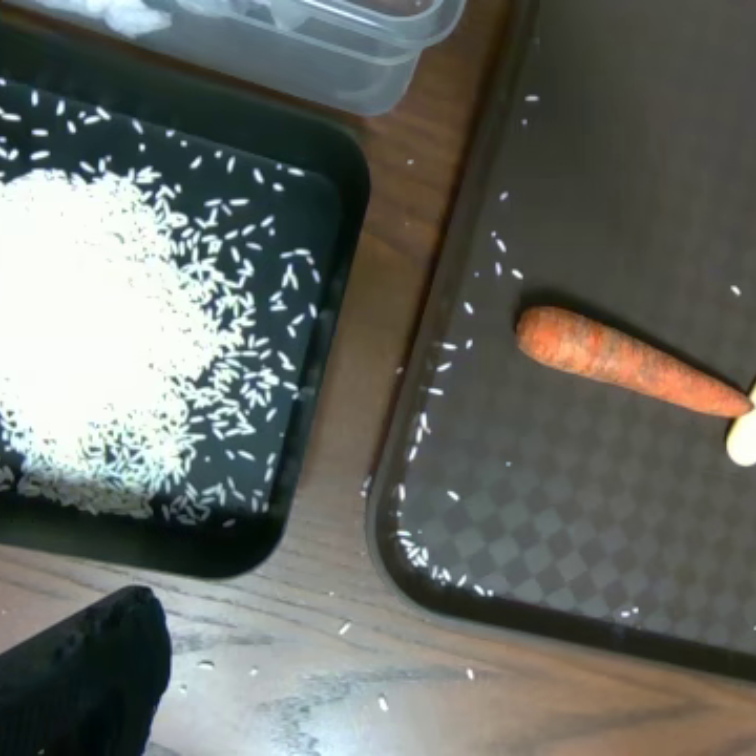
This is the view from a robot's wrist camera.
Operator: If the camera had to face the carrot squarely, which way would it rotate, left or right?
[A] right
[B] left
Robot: A
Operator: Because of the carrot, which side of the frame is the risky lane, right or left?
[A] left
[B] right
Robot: B
